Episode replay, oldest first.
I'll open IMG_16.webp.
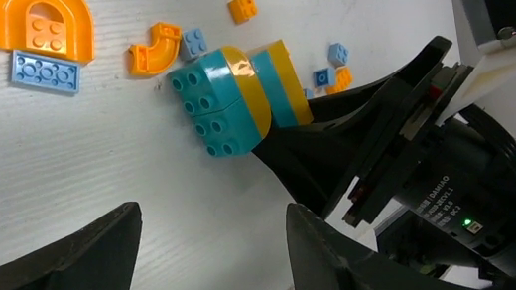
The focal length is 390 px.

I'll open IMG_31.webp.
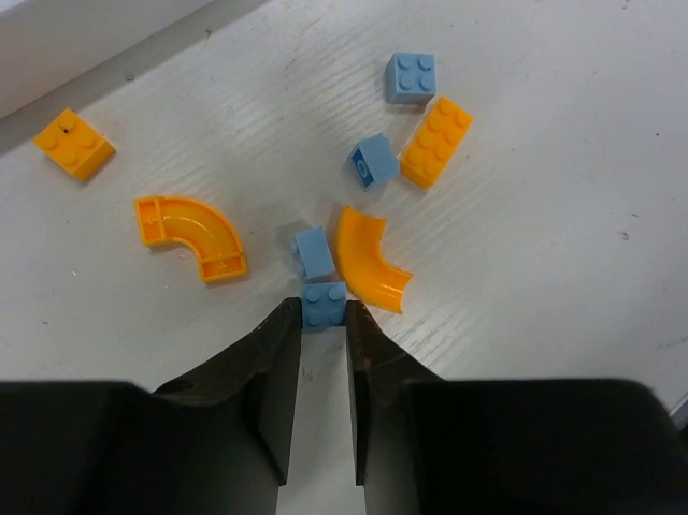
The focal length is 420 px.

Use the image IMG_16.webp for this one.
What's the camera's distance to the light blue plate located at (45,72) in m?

0.192 metres

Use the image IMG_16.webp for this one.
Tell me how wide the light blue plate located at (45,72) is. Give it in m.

0.017 metres

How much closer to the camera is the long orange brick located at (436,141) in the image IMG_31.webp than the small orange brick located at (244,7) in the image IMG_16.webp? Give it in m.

0.118 metres

